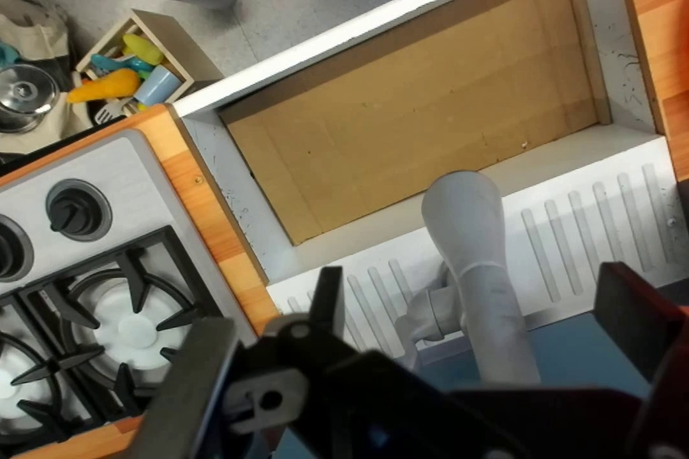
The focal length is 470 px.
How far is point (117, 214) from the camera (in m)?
0.36
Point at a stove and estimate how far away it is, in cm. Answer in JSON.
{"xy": [104, 279], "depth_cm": 38.4}
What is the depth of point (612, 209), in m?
0.33
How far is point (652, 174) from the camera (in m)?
0.33
